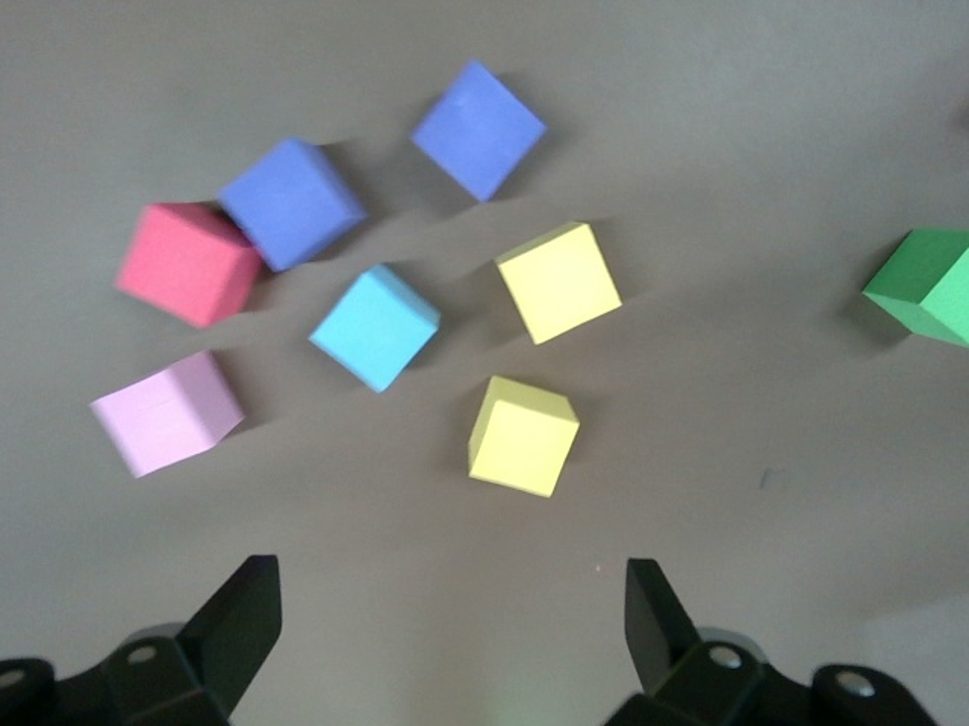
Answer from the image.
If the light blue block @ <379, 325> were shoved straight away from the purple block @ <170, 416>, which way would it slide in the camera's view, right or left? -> right
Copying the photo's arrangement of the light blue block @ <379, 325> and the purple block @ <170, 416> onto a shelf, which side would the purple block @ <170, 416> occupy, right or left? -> left
